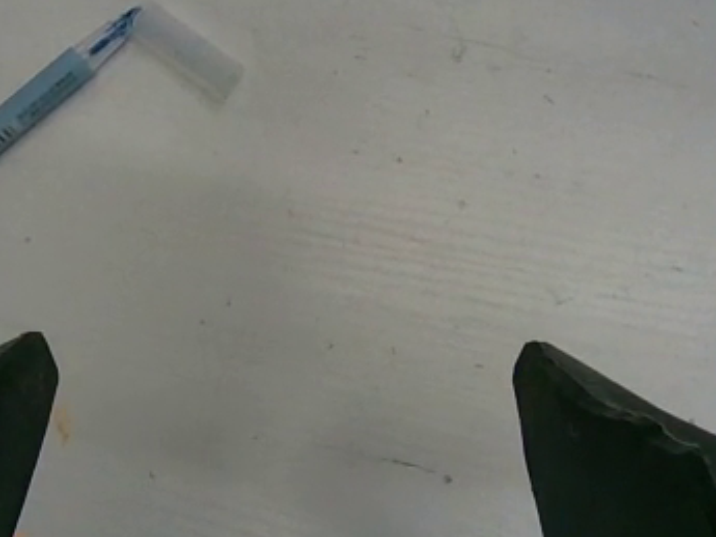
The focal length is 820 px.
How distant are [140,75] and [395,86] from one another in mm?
84

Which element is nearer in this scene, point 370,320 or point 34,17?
point 370,320

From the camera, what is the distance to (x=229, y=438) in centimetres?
24.7

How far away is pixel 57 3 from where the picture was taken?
0.886 ft

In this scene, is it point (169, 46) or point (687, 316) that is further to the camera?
point (169, 46)

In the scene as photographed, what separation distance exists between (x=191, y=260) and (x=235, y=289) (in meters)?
0.02

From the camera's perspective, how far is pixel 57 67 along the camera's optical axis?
26.2 cm

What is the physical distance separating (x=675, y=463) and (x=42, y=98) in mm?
232

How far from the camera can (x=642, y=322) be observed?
24.4 cm

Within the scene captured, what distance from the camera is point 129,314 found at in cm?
25.4

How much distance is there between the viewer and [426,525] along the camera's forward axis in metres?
0.24

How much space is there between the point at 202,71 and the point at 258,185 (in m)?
0.04

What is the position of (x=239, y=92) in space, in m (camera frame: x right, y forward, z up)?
(-0.038, 0.262, 0.057)

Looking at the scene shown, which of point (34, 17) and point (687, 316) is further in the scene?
point (34, 17)

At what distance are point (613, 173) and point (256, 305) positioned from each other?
0.12m

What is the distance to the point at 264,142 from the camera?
10.19 inches

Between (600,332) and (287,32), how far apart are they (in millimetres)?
136

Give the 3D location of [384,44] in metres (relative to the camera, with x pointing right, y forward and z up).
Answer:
(0.008, 0.261, 0.072)

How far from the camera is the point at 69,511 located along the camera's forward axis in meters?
0.25

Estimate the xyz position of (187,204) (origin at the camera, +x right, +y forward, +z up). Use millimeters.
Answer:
(-55, 258, 21)

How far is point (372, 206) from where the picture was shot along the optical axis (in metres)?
0.25
